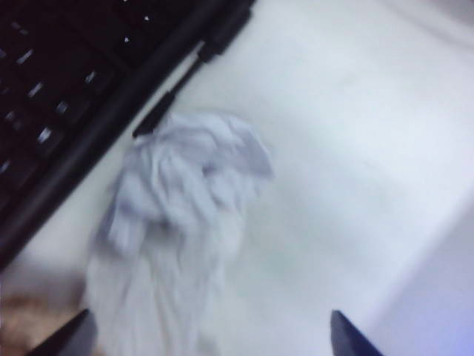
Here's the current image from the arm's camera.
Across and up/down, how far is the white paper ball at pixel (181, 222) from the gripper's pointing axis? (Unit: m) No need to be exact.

0.03 metres to the left, then 0.04 metres down

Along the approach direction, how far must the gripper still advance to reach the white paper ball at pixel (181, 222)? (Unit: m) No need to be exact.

0.10 metres

